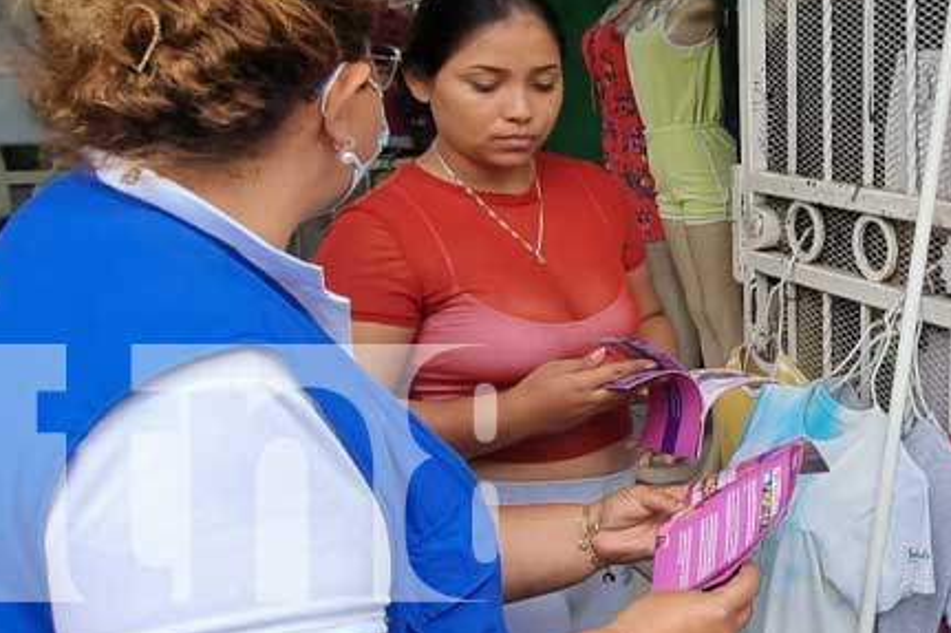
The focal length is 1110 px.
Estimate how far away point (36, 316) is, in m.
0.78
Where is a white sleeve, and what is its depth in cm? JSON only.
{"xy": [210, 541], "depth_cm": 72.2}
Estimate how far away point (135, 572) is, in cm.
71.8
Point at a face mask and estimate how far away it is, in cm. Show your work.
Pixel: (349, 151)
Edges: (343, 67), (360, 186)
Apparent size = √((360 − 343)² + (186 − 67)²) = 120 px
True size ≈ 10.8 cm
Distance = focal length × true size ÷ apparent size = 1110 × 10.8 ÷ 120 = 99.9 cm
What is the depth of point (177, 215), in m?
0.83
